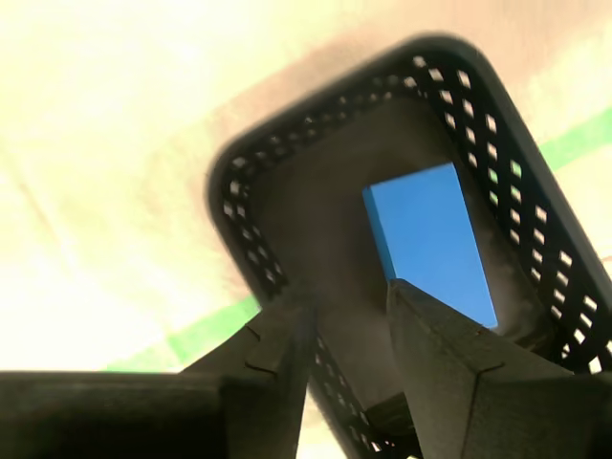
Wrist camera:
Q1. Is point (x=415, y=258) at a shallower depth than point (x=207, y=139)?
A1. yes

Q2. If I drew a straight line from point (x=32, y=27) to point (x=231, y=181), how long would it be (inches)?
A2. 6.3 in

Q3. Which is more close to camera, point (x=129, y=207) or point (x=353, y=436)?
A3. point (x=353, y=436)

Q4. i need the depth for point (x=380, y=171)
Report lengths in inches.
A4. 8.5 in

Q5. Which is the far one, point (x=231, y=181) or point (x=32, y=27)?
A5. point (x=32, y=27)

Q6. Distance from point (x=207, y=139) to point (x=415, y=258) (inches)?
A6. 5.3 in

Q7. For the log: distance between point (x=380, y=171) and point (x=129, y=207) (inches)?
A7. 5.8 in

